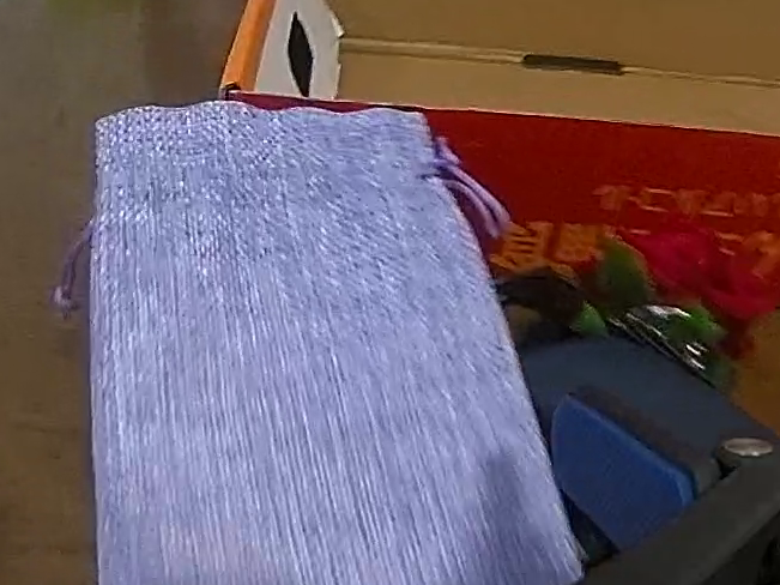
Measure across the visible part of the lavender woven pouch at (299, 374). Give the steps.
Real size: about 9.4 cm
Edges: (89, 384), (517, 364)
Apparent size = sqrt((517 - 89)^2 + (384 - 364)^2) = 428 px
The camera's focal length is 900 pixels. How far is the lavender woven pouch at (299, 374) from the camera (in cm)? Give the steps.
Depth = focal length * real size / apparent size = 900 * 9.4 / 428 = 19.8 cm
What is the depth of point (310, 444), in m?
0.180
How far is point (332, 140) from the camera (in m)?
0.231
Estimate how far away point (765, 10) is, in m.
0.452
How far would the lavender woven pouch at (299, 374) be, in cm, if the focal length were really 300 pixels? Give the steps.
Depth = focal length * real size / apparent size = 300 * 9.4 / 428 = 6.6 cm
